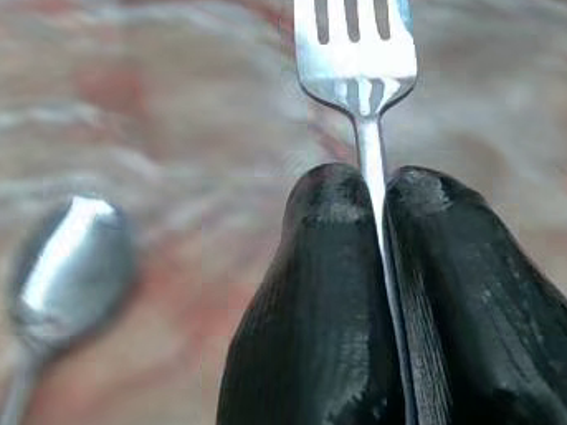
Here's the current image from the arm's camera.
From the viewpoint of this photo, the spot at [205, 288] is 23.5cm away.
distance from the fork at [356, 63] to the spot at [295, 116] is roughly 20.6cm
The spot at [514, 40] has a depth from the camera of 39.6cm.
